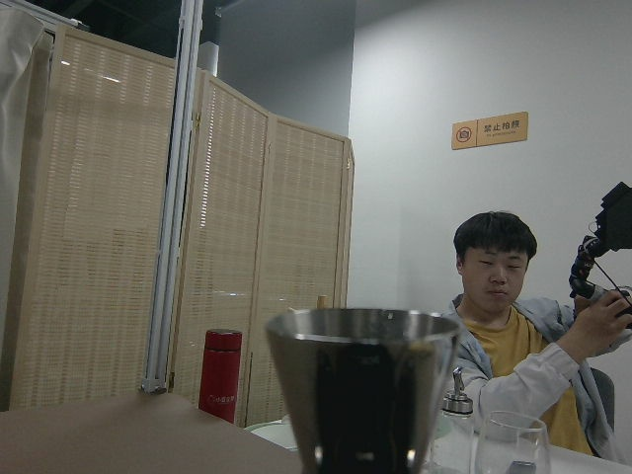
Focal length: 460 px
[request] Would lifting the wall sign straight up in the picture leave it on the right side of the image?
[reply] yes
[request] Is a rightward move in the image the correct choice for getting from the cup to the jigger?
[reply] no
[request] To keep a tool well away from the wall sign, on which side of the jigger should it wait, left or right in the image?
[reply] left
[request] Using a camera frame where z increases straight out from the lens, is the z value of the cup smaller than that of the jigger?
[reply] no
